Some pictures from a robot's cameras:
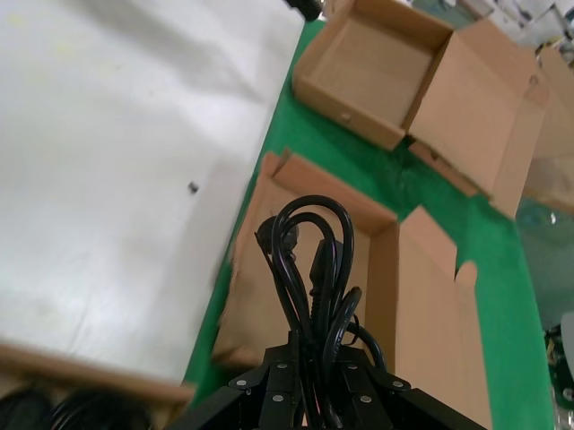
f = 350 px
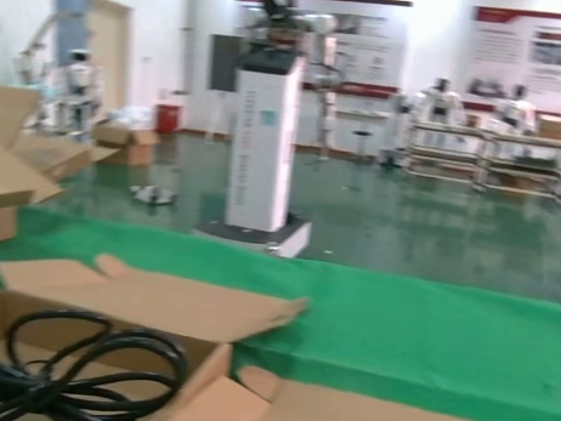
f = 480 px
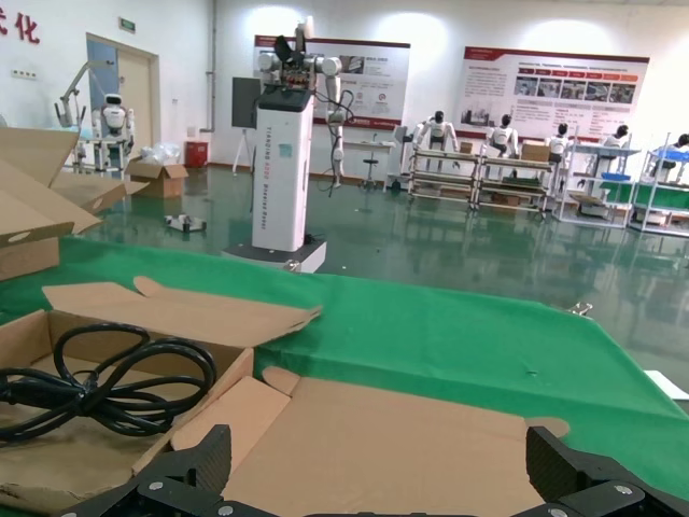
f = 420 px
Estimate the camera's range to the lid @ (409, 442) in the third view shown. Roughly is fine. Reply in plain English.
Close to 0.39 m.
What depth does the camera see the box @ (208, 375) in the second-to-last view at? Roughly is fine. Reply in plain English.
It's 0.37 m away.
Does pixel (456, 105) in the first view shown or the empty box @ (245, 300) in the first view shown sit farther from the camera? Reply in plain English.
Farther: pixel (456, 105) in the first view shown
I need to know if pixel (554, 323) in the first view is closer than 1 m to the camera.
no
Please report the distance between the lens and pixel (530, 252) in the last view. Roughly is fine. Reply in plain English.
Roughly 4.18 m.
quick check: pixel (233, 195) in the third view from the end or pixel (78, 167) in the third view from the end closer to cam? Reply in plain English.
Pixel (78, 167) in the third view from the end is nearer.
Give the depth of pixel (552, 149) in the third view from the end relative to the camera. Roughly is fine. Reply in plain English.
I'd estimate 0.65 m.
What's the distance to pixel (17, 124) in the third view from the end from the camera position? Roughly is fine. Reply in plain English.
Close to 0.34 m.
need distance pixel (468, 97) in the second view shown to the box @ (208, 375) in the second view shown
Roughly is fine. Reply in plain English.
About 6.50 m apart.
